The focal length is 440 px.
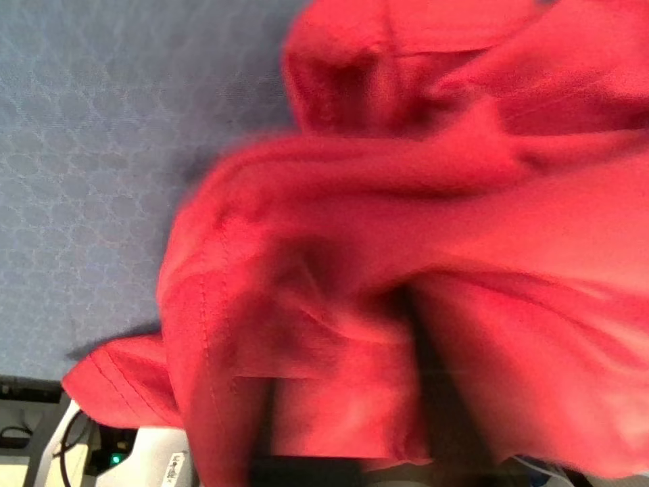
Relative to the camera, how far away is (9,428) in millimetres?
579

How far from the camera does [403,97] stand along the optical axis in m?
0.107

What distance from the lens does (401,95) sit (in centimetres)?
10.7

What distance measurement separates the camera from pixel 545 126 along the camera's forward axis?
0.112 metres

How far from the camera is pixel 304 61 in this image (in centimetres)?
10.4

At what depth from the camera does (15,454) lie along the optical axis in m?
0.587

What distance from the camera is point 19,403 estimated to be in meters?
0.575
